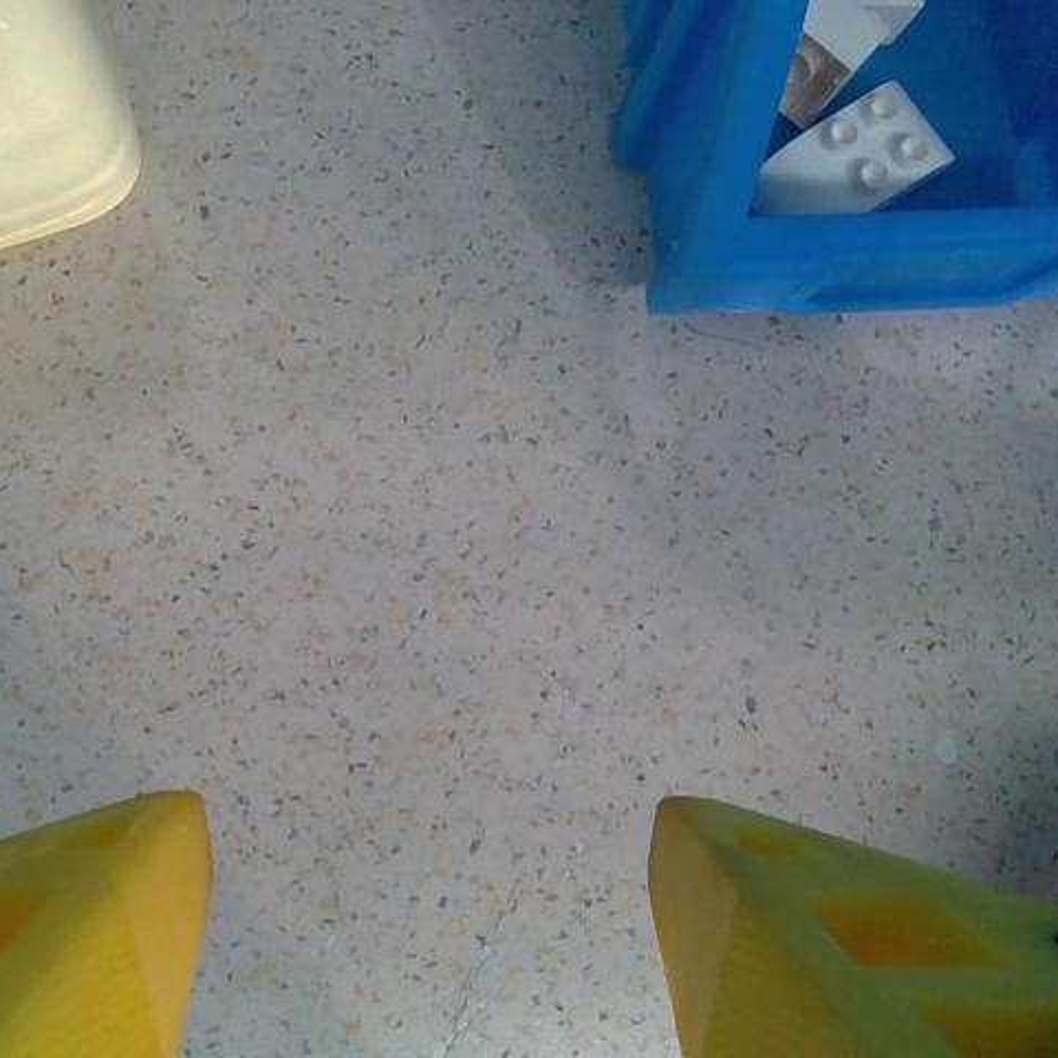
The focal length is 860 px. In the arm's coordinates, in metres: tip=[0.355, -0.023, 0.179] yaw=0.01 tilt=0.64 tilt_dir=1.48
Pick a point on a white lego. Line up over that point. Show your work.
White lego: pixel (865, 155)
Going straight down, the gripper lands at: (391, 735)
Gap right in the picture ≈ 0.145 m
Gap up in the picture ≈ 0.178 m
Picture right, in the arm's axes = (cos(yaw), sin(yaw)) = (cos(0.01), sin(0.01)) = (1.000, 0.010)
Picture up, in the arm's axes = (-sin(yaw), cos(yaw)) = (-0.010, 1.000)
Move = gap right × picture right + gap up × picture up = 0.145 × (1.000, 0.010) + 0.178 × (-0.010, 1.000) = (0.143, 0.179) m
New position = tip + move = (0.355, -0.023) + (0.143, 0.179) = (0.498, 0.156) m
Distance to move = √(0.143² + 0.179²) = 0.229 m
Lined up already (within 0.02 m)? 0.229 ≥ 0.02, so no
